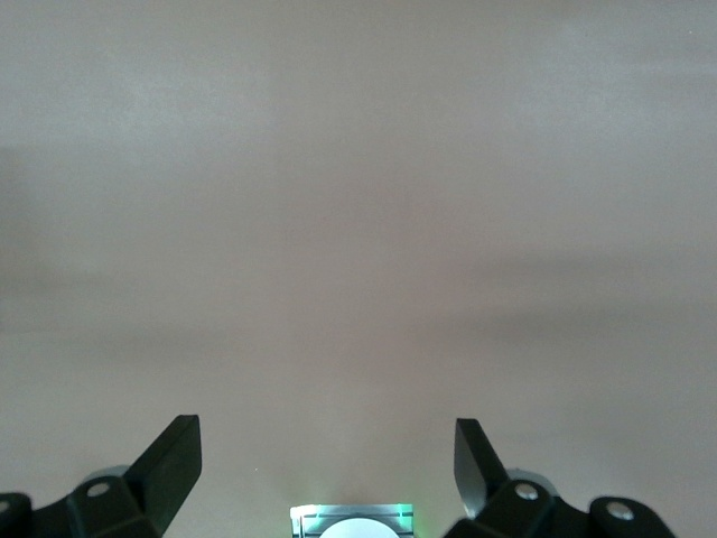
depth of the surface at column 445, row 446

65.7 cm

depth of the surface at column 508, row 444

65.6 cm

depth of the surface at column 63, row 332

61.2 cm

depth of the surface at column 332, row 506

68.6 cm

